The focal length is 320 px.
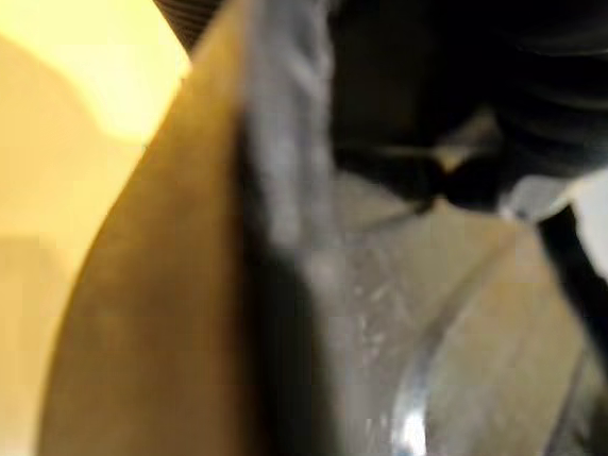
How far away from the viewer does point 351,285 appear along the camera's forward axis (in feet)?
0.227

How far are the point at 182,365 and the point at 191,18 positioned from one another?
0.064 meters

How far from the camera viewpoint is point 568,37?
0.039m

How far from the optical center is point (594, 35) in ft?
0.122

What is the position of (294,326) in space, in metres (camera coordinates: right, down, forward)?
(-0.001, 0.013, 0.041)

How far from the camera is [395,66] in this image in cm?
6.0

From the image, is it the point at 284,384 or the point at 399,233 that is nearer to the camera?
the point at 284,384

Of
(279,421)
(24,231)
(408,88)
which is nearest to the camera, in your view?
(279,421)

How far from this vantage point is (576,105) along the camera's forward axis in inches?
1.94

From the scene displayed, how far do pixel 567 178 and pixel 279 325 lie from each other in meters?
0.063

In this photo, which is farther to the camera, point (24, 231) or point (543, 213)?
point (24, 231)

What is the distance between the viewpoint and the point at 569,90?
48 millimetres

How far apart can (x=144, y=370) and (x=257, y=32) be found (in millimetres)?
50

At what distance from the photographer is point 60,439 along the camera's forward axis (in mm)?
45

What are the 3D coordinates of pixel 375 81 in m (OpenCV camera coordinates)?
(0.014, -0.028, 0.061)

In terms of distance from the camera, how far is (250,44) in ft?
0.165

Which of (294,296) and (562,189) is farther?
(562,189)

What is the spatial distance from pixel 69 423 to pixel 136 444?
0.015 metres

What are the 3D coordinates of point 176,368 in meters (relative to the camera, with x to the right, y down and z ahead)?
(-0.015, 0.016, 0.037)

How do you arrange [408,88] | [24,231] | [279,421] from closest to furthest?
[279,421] → [408,88] → [24,231]

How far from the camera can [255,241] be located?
0.141ft

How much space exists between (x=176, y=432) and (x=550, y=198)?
0.258 feet

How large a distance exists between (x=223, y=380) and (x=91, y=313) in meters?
0.025
